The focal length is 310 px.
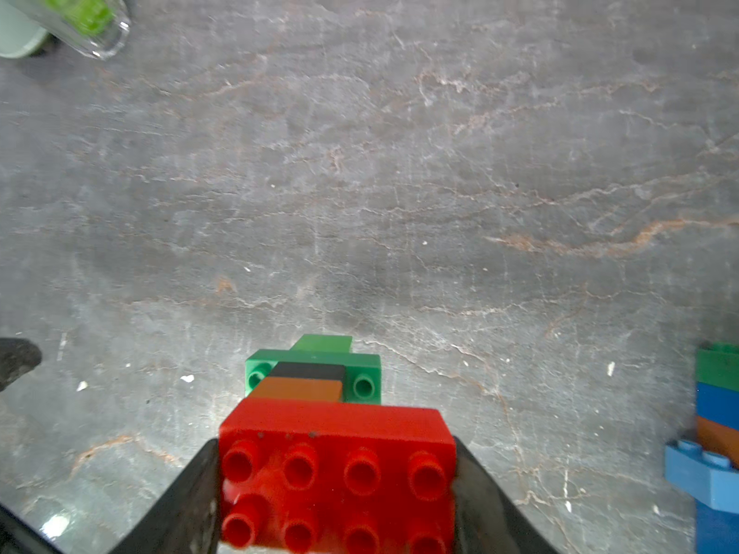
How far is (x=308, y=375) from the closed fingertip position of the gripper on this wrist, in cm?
3.5

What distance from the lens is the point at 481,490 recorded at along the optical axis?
0.07 meters

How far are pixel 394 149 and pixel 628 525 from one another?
0.940 feet

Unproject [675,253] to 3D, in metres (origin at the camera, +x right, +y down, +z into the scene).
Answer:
(0.200, -0.015, 0.233)

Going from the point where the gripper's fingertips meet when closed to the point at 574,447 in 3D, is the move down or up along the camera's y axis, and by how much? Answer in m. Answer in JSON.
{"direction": "down", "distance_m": 0.056}

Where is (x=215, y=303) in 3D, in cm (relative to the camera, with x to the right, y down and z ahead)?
(-13.7, 2.2, 26.0)

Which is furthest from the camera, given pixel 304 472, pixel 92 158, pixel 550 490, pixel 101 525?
pixel 92 158

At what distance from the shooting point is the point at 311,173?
0.26 meters

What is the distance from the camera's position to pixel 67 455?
26.1 cm

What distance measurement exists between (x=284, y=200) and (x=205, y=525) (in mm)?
226

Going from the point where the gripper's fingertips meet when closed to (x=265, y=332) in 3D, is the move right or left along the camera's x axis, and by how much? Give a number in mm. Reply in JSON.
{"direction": "left", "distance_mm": 78}

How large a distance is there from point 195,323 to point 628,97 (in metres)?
0.37

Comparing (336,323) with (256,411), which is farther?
(336,323)

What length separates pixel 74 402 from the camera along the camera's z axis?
0.871ft

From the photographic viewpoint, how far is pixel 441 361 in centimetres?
24.0

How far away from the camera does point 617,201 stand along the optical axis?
239mm

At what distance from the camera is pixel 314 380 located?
0.394ft

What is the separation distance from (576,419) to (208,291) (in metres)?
0.29

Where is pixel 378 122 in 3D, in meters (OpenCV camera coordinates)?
(0.005, -0.120, 0.260)

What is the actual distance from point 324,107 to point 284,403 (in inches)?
9.61

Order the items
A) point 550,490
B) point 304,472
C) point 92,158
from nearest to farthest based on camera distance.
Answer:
point 304,472
point 550,490
point 92,158

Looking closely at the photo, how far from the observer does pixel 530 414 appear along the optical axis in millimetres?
232

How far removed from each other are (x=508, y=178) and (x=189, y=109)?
0.29 meters

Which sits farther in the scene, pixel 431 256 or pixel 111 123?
pixel 111 123

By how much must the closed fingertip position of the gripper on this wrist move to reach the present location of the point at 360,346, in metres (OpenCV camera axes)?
(0.003, 0.001, 0.151)

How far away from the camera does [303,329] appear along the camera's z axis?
251mm
